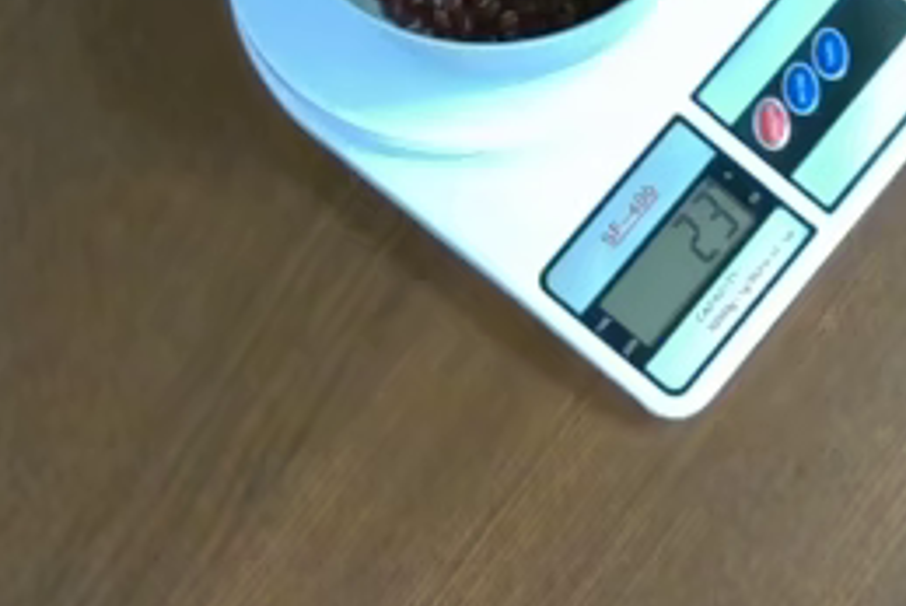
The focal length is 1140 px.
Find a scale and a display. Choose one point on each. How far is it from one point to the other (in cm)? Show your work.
Scale: at (652, 180), depth ≈ 34.2 cm
Display: at (708, 229), depth ≈ 34.3 cm
Offset across the image ≈ 2.2 cm
Depth offset = 34.3 − 34.2 = 0.1 cm
Distance = √(offset across the image² + depth offset²) = √(2.2² + 0.1²) = 2.2 cm
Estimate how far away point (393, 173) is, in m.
0.34
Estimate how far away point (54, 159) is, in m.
0.37
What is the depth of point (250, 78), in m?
0.38
